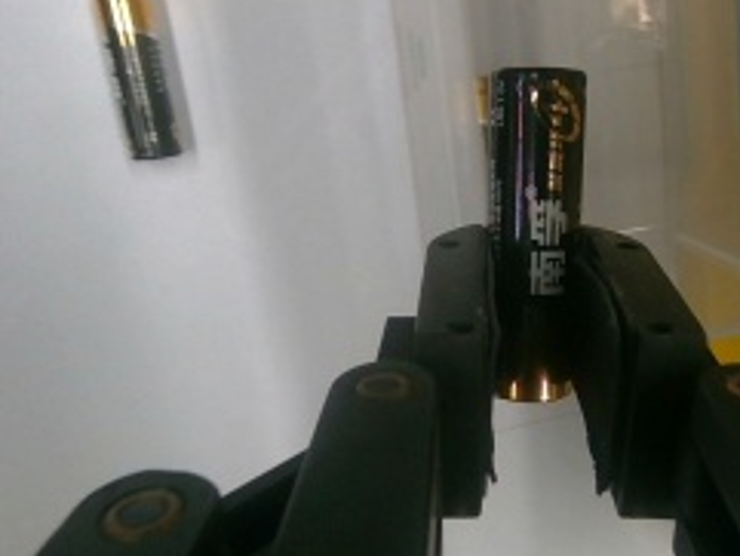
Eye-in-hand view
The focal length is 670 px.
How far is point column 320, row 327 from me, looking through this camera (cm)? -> 23.2 cm.
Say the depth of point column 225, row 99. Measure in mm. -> 212 mm.
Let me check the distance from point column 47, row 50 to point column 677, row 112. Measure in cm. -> 19.5 cm.
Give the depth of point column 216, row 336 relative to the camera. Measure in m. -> 0.232 m.
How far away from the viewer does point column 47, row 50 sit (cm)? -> 20.9 cm.
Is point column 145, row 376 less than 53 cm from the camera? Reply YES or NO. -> YES.
